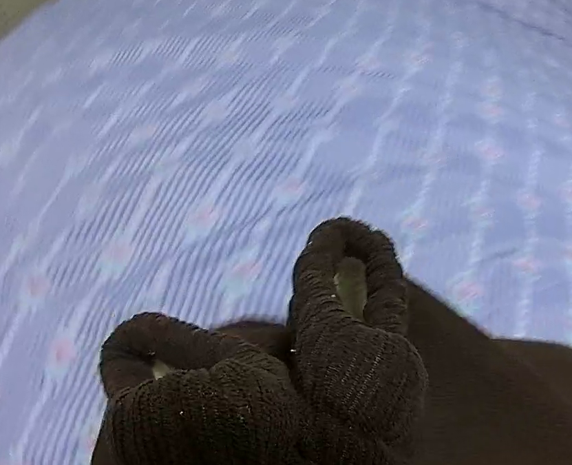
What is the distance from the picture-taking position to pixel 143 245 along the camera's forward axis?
11.79 inches

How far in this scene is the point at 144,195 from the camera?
0.330 metres

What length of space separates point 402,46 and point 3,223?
0.513m

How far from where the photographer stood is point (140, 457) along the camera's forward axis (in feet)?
0.196

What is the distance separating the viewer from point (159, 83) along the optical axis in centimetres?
44.5

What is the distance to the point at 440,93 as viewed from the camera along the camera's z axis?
454mm

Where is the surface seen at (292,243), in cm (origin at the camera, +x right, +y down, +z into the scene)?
(0.5, 0.8, 30.0)

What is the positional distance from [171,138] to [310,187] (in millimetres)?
139

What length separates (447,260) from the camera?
300 mm

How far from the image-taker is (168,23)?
572 millimetres

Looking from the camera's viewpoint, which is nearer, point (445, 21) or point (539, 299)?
point (539, 299)

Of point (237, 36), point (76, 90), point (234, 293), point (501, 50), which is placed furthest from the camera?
point (501, 50)

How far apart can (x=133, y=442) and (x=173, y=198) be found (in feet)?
0.921

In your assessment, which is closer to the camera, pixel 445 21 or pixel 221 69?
pixel 221 69

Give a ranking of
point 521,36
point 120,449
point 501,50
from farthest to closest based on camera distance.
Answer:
1. point 521,36
2. point 501,50
3. point 120,449

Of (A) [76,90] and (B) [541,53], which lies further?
(B) [541,53]

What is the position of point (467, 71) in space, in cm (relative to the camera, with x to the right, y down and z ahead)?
(23.1, -22.9, 50.9)

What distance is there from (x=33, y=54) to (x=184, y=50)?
277 millimetres

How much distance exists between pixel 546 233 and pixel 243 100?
313 millimetres

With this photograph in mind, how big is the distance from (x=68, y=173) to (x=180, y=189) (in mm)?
118

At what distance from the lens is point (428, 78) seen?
1.562 ft

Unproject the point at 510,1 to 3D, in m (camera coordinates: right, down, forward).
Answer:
(0.493, -0.587, 0.801)

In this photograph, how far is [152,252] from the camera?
0.969 ft
